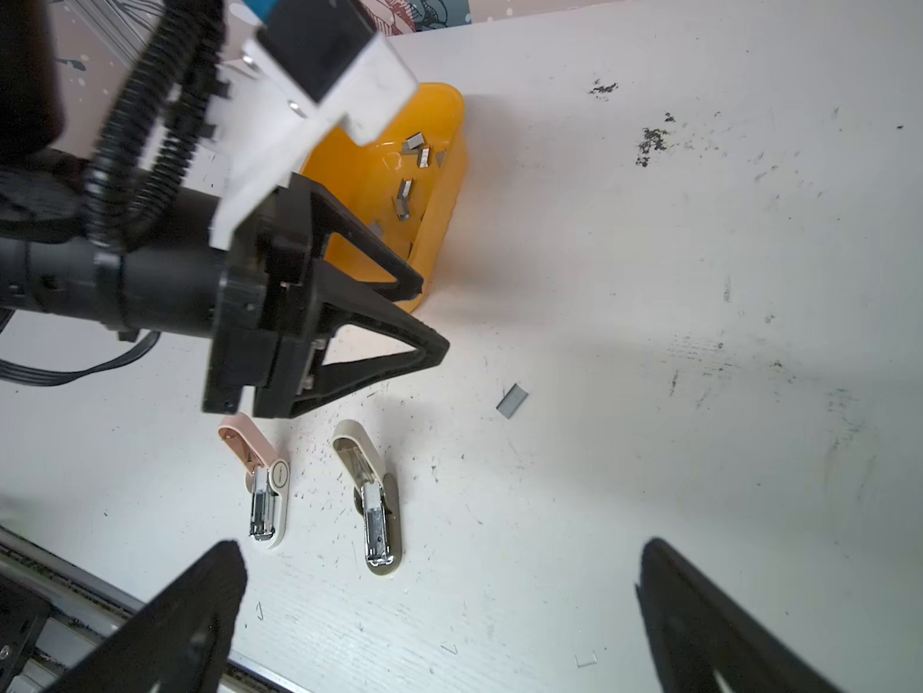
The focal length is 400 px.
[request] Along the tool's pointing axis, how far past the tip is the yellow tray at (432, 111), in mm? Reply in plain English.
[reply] Only counting the approach direction, the yellow tray at (432, 111) is forward of the fingertip plane by 428 millimetres.
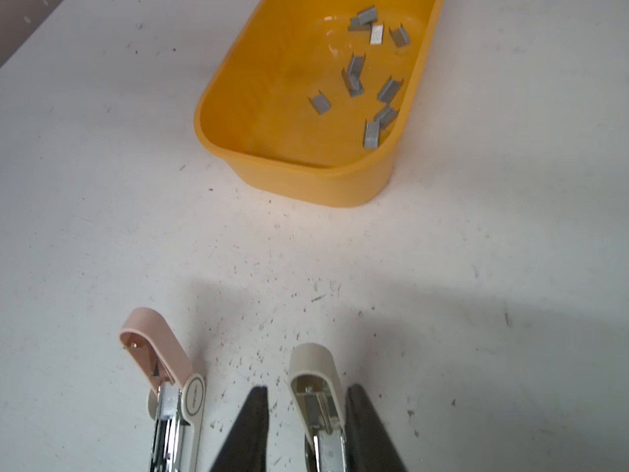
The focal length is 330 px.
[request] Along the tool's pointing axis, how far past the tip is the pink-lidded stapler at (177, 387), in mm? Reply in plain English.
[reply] Only counting the approach direction, the pink-lidded stapler at (177, 387) is forward of the fingertip plane by 80 millimetres.
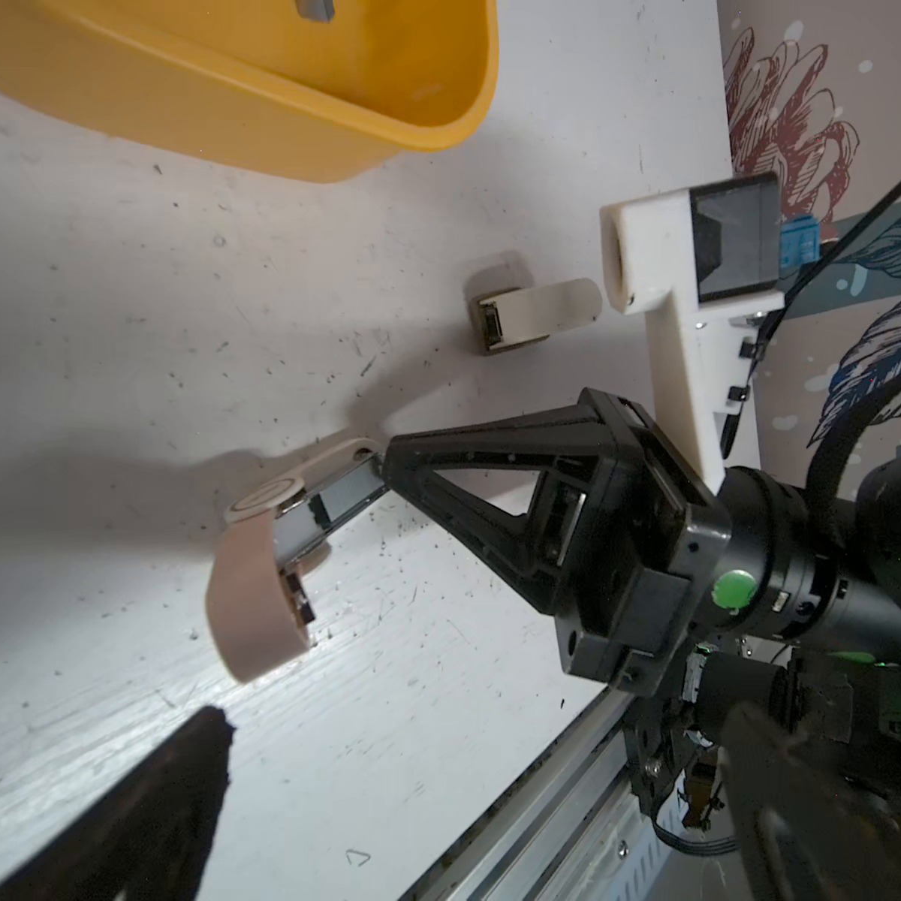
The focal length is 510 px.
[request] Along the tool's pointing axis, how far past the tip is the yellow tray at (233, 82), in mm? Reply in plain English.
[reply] Only counting the approach direction, the yellow tray at (233, 82) is forward of the fingertip plane by 73 millimetres.
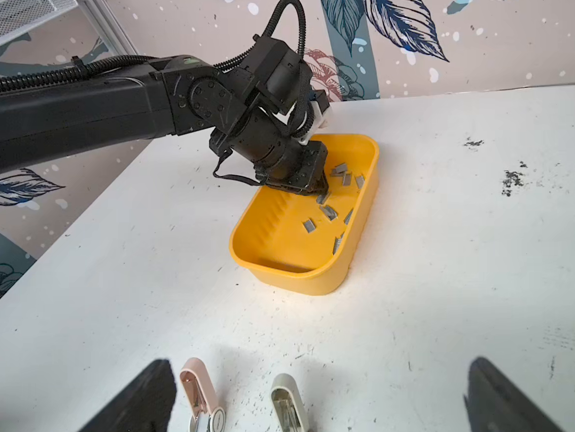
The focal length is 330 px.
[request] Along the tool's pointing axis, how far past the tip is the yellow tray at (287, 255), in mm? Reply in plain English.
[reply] Only counting the approach direction, the yellow tray at (287, 255) is forward of the fingertip plane by 322 millimetres.
